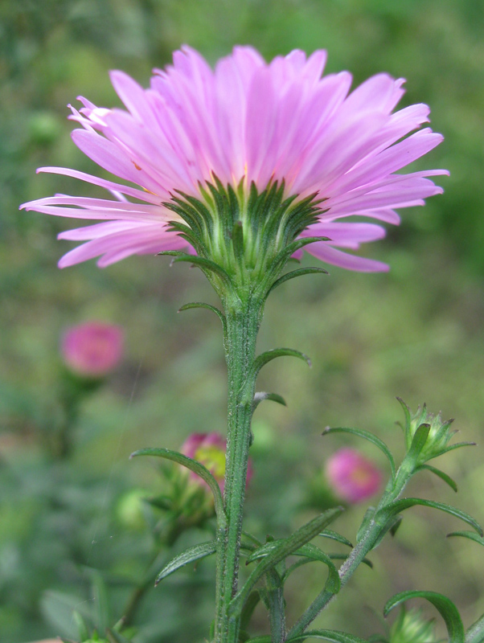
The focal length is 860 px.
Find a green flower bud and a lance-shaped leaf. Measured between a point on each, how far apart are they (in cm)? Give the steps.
Green flower bud: at (434, 432), depth ≈ 8.6 cm
Lance-shaped leaf: at (284, 553), depth ≈ 7.6 cm
Gap in the image plane ≈ 1.8 cm
Depth gap = 8.6 − 7.6 = 1.0 cm
Straight-line distance = √(gap in the image plane² + depth gap²) = √(1.8² + 1.0²) = 2.1 cm
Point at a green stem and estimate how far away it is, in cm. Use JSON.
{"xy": [356, 550], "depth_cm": 8.2}
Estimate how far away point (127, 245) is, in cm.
10.2
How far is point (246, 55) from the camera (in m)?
0.081
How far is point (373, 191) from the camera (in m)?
0.093
